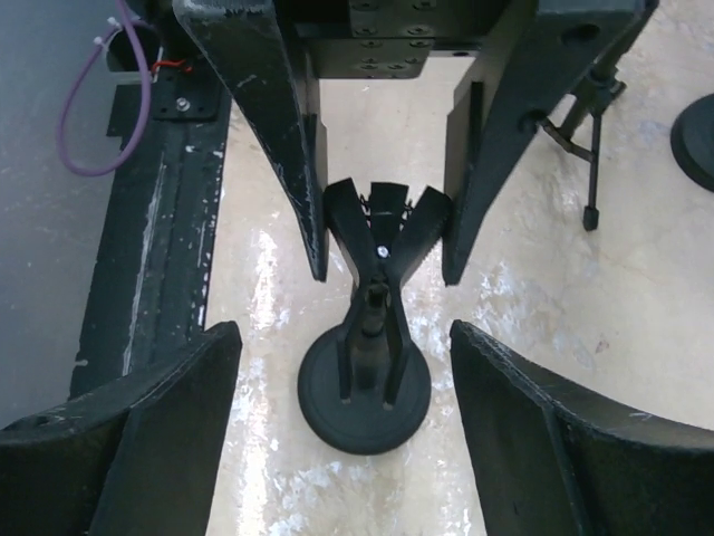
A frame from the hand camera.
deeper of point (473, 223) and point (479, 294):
point (479, 294)
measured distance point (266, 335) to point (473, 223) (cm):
29.8
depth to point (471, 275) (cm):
43.8
